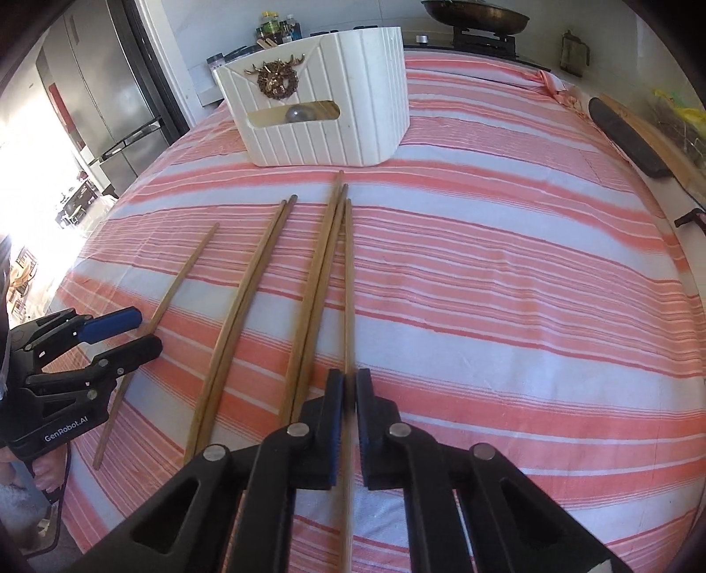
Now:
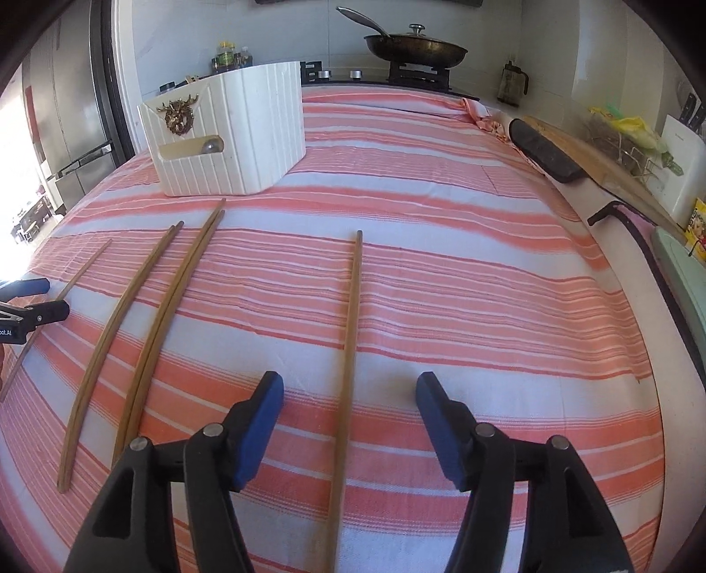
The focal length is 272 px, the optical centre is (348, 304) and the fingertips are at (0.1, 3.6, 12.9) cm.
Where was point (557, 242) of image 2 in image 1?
[654, 242]
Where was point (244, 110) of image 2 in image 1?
[364, 74]
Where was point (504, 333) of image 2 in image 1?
[627, 332]
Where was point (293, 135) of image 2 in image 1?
[402, 102]
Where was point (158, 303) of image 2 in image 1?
[297, 294]
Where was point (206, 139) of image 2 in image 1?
[315, 104]
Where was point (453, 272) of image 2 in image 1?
[587, 269]
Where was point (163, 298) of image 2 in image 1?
[306, 288]
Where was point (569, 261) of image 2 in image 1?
[664, 263]
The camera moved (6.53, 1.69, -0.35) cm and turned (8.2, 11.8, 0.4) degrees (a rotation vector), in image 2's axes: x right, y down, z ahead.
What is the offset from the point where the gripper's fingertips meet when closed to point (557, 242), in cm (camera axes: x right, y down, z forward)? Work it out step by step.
In image 1: (654, 242)
Lens distortion: too large to triangulate
Depth by eye ≈ 18.1 cm
Right of the camera ≈ 18.4 cm
Down from the camera ≈ -5.5 cm
From the fingertips = (right, down, depth) − fingertips = (18.4, -5.5, 18.1) − (0.1, 3.6, 12.9) = (18.3, -9.1, 5.2) cm
Would closing now pinch that exact spot? no
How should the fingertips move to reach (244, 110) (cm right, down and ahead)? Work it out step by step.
In image 1: (364, 74)
Lens distortion: too large to triangulate
Depth by eye ≈ 17.0 cm
Right of the camera ≈ -8.6 cm
Down from the camera ≈ -16.1 cm
From the fingertips = (right, down, depth) − fingertips = (-8.6, -16.1, 17.0) − (0.1, 3.6, 12.9) = (-8.7, -19.7, 4.1) cm
Would closing now pinch that exact spot? no
